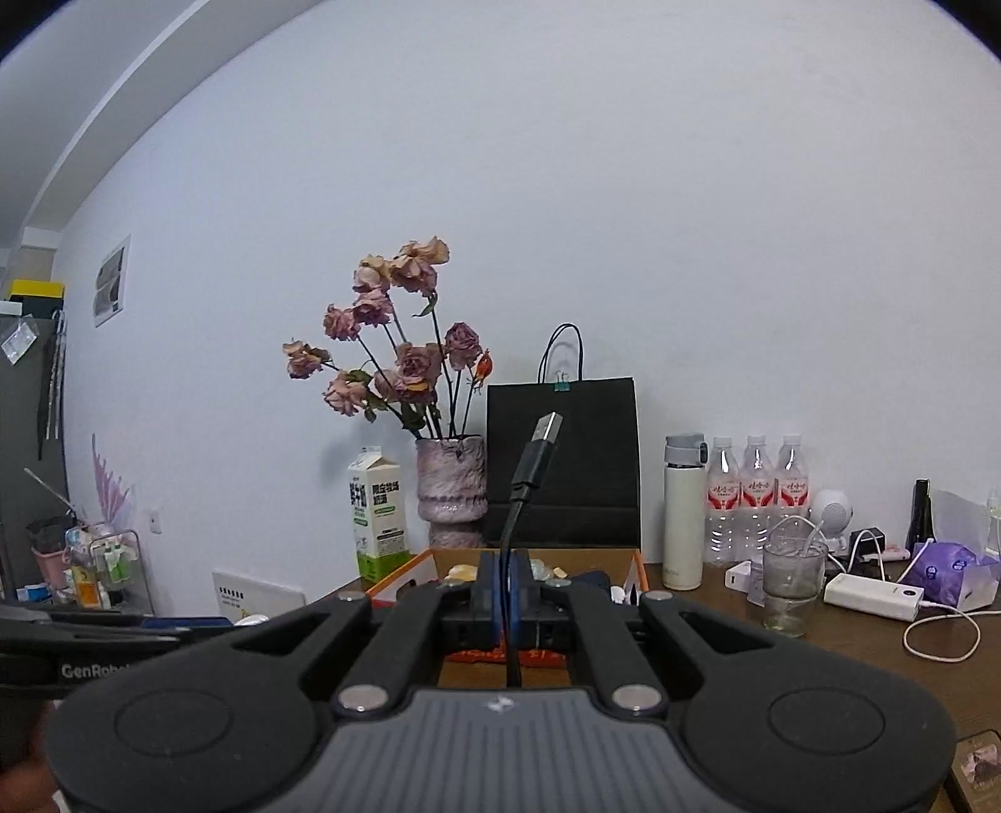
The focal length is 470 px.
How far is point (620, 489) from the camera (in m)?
0.708
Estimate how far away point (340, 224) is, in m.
0.981
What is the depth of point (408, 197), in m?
0.915
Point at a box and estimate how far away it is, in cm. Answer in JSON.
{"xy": [373, 478], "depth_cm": 75.5}
